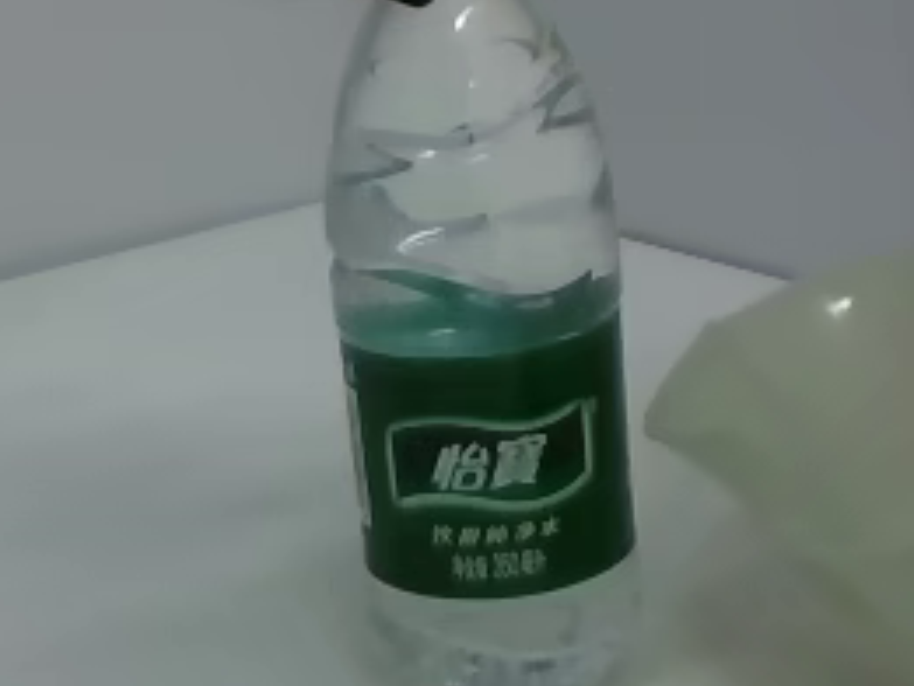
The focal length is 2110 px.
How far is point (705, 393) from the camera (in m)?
0.486
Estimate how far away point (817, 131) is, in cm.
69.7
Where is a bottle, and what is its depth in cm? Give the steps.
Location: (492, 397)
Opposite edges: (329, 277), (618, 249)
Size in pixels = √((618 - 329)² + (277 - 249)²) = 290 px
Real size ≈ 5.8 cm
Depth = focal length × real size / size in pixels = 2110 × 5.8 / 290 = 42.2 cm
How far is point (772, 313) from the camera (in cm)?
52.3
